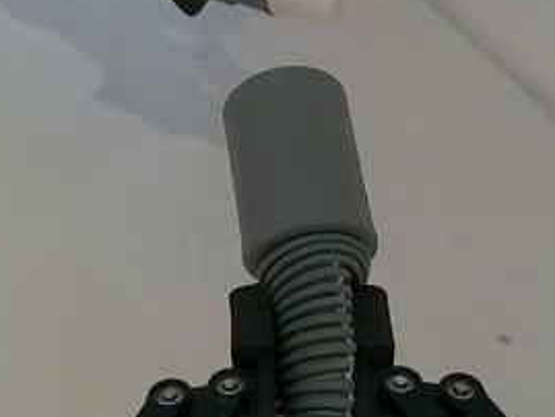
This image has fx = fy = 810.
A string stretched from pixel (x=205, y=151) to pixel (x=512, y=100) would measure 25.3 centimetres.
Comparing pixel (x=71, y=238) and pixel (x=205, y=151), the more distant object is pixel (x=205, y=151).
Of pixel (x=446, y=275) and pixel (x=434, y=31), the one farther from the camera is pixel (x=434, y=31).
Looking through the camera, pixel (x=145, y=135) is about 45.9 centimetres away.
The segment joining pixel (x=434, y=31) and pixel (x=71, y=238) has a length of 38.2 centimetres.
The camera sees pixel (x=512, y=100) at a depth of 58.6 centimetres.
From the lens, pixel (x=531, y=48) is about 65.3 centimetres away.
